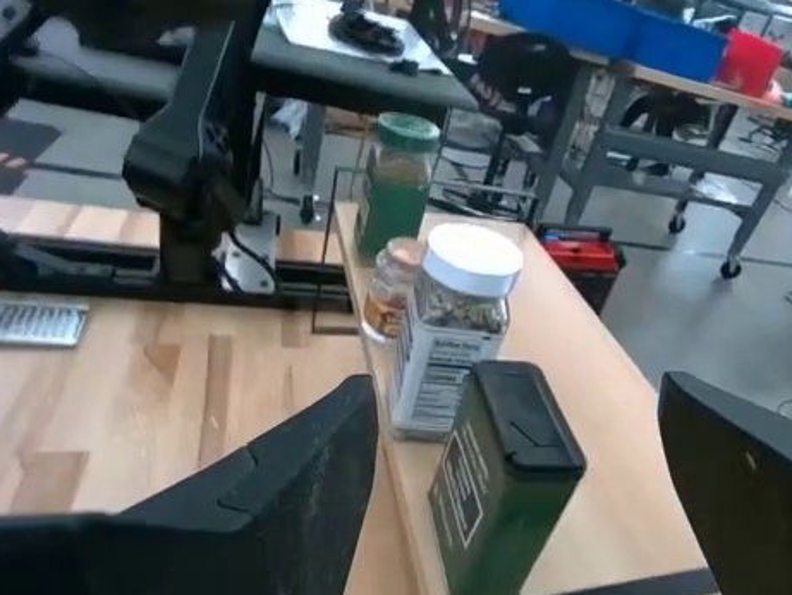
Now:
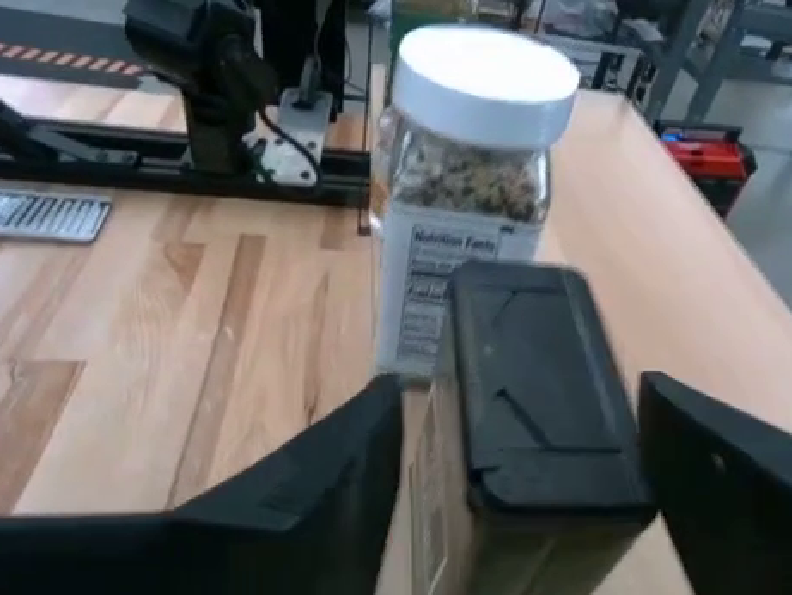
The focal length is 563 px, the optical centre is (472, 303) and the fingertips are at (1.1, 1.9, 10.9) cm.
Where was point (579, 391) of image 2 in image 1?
[545, 421]
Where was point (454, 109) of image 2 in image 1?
[460, 277]
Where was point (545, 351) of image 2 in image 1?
[526, 403]
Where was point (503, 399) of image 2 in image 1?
[513, 426]
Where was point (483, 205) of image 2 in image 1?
[474, 325]
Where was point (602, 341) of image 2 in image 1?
[552, 399]
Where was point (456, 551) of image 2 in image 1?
[495, 501]
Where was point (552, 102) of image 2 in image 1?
[511, 274]
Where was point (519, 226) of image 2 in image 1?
[492, 336]
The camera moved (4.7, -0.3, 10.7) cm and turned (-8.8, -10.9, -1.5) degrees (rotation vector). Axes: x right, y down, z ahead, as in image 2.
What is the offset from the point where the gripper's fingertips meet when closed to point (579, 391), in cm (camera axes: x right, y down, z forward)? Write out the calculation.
In image 1: (545, 421)
Lens distortion: small
Without the rotation = (545, 421) rotated by (8.8, 10.9, 1.5) degrees = (653, 339)
Disparity in x = 653 - 579 = 74 px
Pixels from centre = 653 - 472 = 181 px
Depth = (focal length * move right - pixels from centre * move ahead) / disparity = (563 * 4.7 - 181 * 10.7) / 74 = (2646.1 - 1936.7) / 74 = 709.4 / 74 = 9.6 cm
Right of the camera = (x - centre x) * depth / focal length = (579 - 472) * 9.6 / 563 = 1.8 cm
Down from the camera = (y - centre y) * depth / focal length = (391 - 303) * 9.6 / 563 = 1.5 cm
From the fingertips = (right, down, depth) - fingertips = (1.8, 1.5, 9.6) - (1.1, 1.9, 10.9) = (0.7, -0.4, -1.3) cm
Is that point where the fingertips would close? yes
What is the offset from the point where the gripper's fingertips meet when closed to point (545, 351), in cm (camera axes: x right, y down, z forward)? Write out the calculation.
In image 1: (526, 403)
Lens distortion: small
Without the rotation = (526, 403) rotated by (8.8, 10.9, 1.5) degrees = (634, 320)
Disparity in x = 634 - 545 = 89 px
Pixels from centre = 634 - 472 = 162 px
Depth = (focal length * move right - pixels from centre * move ahead) / disparity = (563 * 4.7 - 162 * 10.7) / 89 = (2646.1 - 1733.4) / 89 = 912.7 / 89 = 10.3 cm
Right of the camera = (x - centre x) * depth / focal length = (545 - 472) * 10.3 / 563 = 1.3 cm
Down from the camera = (y - centre y) * depth / focal length = (351 - 303) * 10.3 / 563 = 0.9 cm
From the fingertips = (right, down, depth) - fingertips = (1.3, 0.9, 10.3) - (1.1, 1.9, 10.9) = (0.2, -1.0, -0.6) cm
Is that point where the fingertips would close? maybe
